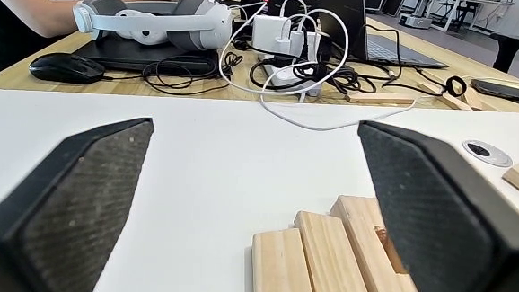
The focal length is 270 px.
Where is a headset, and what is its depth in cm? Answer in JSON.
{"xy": [197, 22], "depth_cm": 48.1}
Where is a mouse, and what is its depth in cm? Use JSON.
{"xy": [58, 66], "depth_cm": 40.7}
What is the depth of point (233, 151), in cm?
31.1
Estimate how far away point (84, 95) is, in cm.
37.4
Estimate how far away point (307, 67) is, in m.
0.48
